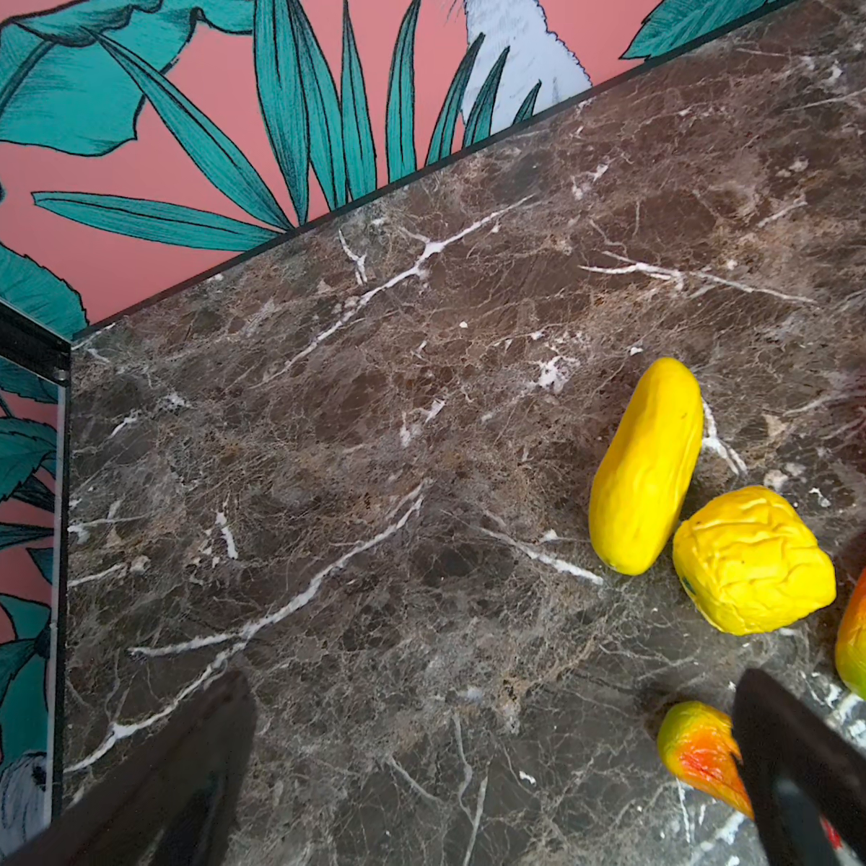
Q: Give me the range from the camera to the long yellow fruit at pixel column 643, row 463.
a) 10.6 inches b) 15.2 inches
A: a
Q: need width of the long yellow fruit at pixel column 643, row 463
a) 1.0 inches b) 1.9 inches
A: b
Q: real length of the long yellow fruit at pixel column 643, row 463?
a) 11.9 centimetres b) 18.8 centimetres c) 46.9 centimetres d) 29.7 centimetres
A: a
